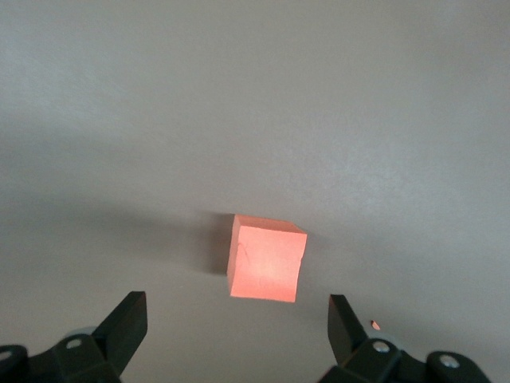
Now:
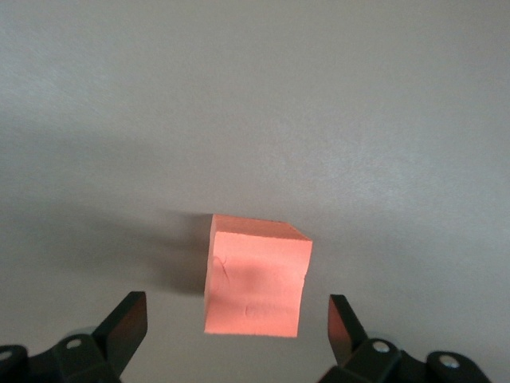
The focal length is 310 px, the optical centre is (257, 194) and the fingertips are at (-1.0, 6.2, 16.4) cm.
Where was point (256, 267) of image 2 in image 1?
[267, 251]
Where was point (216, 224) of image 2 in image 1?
[238, 221]
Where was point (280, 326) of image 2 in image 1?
[283, 294]
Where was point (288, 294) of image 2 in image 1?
[289, 271]
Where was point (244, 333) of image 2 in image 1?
[257, 297]
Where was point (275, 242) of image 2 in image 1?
[280, 234]
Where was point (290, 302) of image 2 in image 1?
[290, 277]
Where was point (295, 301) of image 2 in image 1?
[294, 276]
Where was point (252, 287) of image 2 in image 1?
[264, 266]
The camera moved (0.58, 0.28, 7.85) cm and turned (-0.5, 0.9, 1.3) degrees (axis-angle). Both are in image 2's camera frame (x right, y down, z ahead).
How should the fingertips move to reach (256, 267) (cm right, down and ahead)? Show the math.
In image 1: (267, 251)
Lens distortion: small
Corrected for the turn = (267, 251) rotated by (0.5, -0.9, -1.3) degrees = (263, 248)
Parallax in y = 248 - 267 = -19 px
Pixels from centre = 248 - 194 = 54 px
Depth = (focal length × move down - pixels from centre × move ahead) / parallax = (310 × 0.28 - 54 × 7.85) / (-19) = (86.8 - 423.9) / (-19) = -337.1 / (-19) = 17.7 cm
Right of the camera = (x - centre x) × depth / focal length = (256 - 257) × 17.7 / 310 = -0.1 cm
Down from the camera = (y - centre y) × depth / focal length = (267 - 194) × 17.7 / 310 = 4.2 cm
From the fingertips = (right, down, depth) - fingertips = (-0.1, 4.2, 17.7) - (-1.0, 6.2, 16.4) = (0.9, -2.0, 1.3) cm
Between the fingers? no
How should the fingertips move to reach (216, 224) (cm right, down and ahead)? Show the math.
In image 1: (238, 221)
Lens distortion: small
Corrected for the turn = (238, 221) rotated by (0.5, -0.9, -1.3) degrees = (234, 219)
Parallax in x = 234 - 216 = 18 px
Pixels from centre = 234 - 257 = -23 px
Depth = (focal length × move right - pixels from centre × move ahead) / parallax = (310 × 0.58 - (-23) × 7.85) / 18 = (179.8 - (-180.55)) / 18 = 360.35 / 18 = 20.0 cm
Right of the camera = (x - centre x) × depth / focal length = (216 - 257) × 20.0 / 310 = -2.6 cm
Down from the camera = (y - centre y) × depth / focal length = (224 - 194) × 20.0 / 310 = 1.9 cm
From the fingertips = (right, down, depth) - fingertips = (-2.6, 1.9, 20.0) - (-1.0, 6.2, 16.4) = (-1.6, -4.3, 3.6) cm
Between the fingers? no
